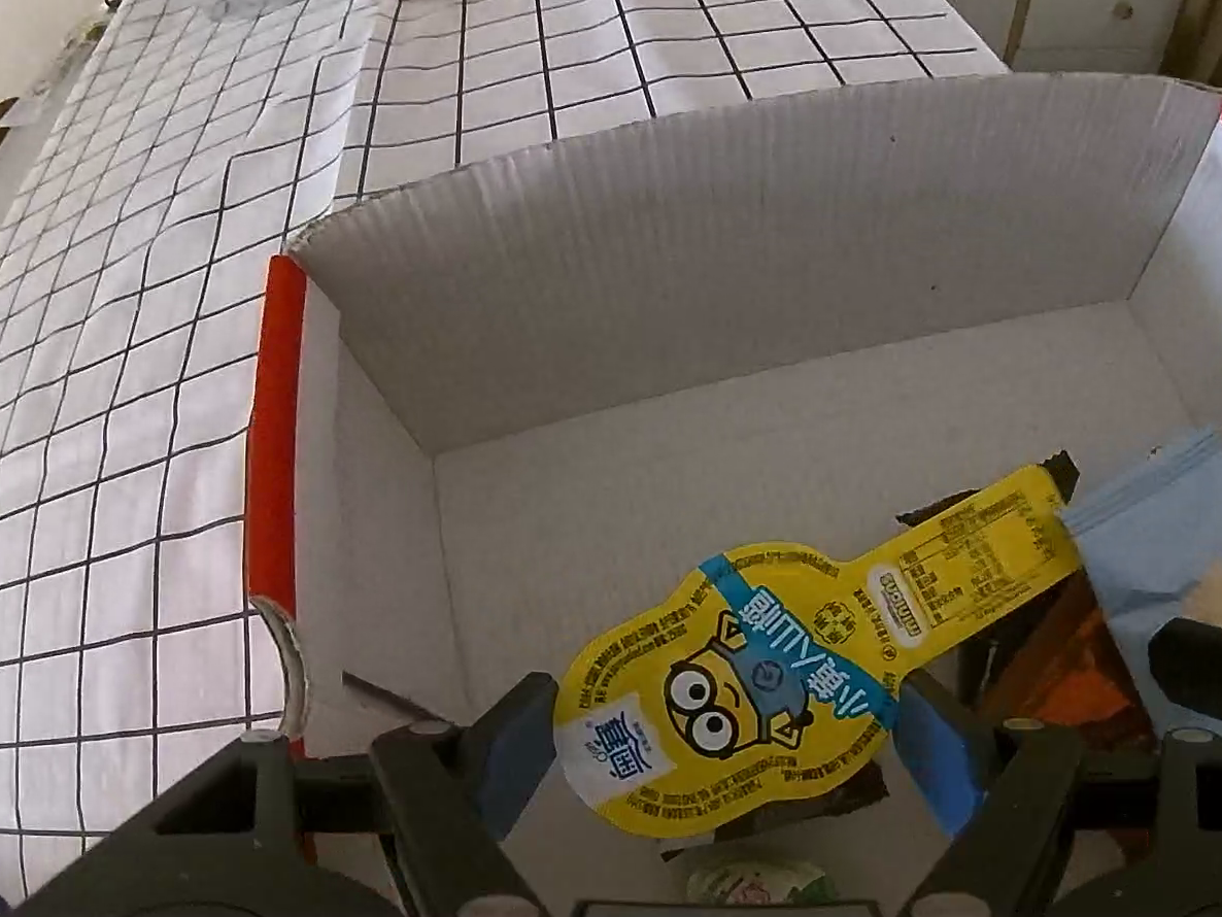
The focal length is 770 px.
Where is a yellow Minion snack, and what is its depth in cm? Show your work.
Position in the image: (798, 663)
Opposite edges: (787, 543), (860, 770)
Size in the image = √((860 − 787)² + (770 − 543)²) = 238 px
True size ≈ 4.7 cm
Distance = focal length × true size / size in the image = 770 × 4.7 / 238 = 15.2 cm
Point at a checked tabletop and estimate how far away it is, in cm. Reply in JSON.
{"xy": [169, 333], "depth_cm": 28.9}
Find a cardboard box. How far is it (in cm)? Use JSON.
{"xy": [736, 230], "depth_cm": 19.8}
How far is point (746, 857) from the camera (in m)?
0.187
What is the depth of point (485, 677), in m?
0.220
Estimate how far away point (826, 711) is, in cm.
14.4
